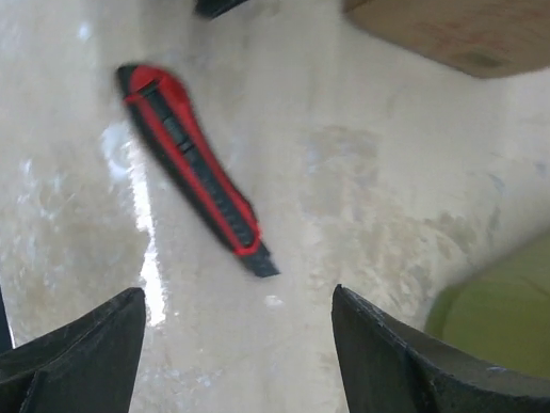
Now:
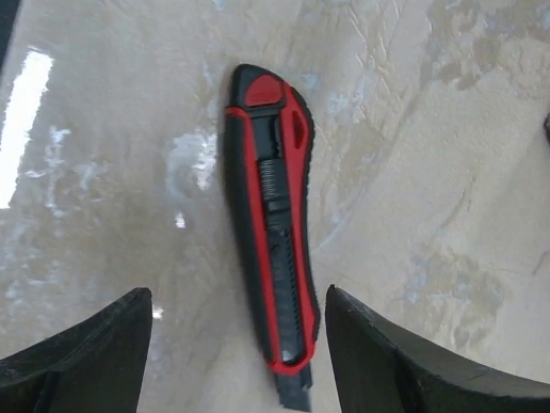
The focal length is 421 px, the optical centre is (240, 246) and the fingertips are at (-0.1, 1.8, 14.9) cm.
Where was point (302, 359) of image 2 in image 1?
[254, 239]
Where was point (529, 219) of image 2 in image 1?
[365, 80]
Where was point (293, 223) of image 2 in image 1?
[203, 152]
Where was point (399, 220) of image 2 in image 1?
[276, 121]
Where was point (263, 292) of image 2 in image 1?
[208, 208]
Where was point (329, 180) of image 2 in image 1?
[215, 115]
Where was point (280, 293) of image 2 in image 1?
[219, 203]
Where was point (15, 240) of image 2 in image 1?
[32, 246]
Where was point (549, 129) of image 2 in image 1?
[347, 13]
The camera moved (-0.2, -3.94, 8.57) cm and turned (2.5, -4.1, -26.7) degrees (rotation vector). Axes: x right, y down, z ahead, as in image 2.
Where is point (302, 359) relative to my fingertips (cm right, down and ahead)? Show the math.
In image 1: (254, 239)
Lens distortion: small
With the camera's turn undone = (254, 239) rotated by (-2.5, 4.1, 26.7) degrees = (281, 271)
Shift in y = 271 - 359 = -88 px
Pixels from centre = 271 - 246 = 25 px
Depth = (focal length * move down - pixels from centre * move ahead) / shift = (421 * (-3.94) - 25 * 8.57) / (-88) = (-1658.74 - 214.25) / (-88) = -1872.99 / (-88) = 21.3 cm
Right of the camera = (x - centre x) * depth / focal length = (302 - 240) * 21.3 / 421 = 3.1 cm
Down from the camera = (y - centre y) * depth / focal length = (359 - 246) * 21.3 / 421 = 5.7 cm
Offset = (right, down, depth) - fingertips = (3.1, 5.7, 21.3) - (-0.1, 1.8, 14.9) = (3.2, 3.9, 6.4) cm
Between the fingers? no
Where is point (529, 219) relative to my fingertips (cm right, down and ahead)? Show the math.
In image 1: (365, 80)
Lens distortion: small
With the camera's turn undone = (365, 80) rotated by (-2.5, 4.1, 26.7) degrees = (455, 177)
Shift in x = 455 - 529 = -74 px
Pixels from centre = 455 - 240 = 215 px
Depth = (focal length * move right - pixels from centre * move ahead) / shift = (421 * (-0.2) - 215 * 8.57) / (-74) = (-84.2 - 1842.55) / (-74) = -1926.75 / (-74) = 26.0 cm
Right of the camera ≈ 18.1 cm
Down from the camera ≈ -1.7 cm
Offset = (right, down, depth) - fingertips = (18.1, -1.7, 26.0) - (-0.1, 1.8, 14.9) = (18.2, -3.5, 11.1) cm
Between the fingers? no
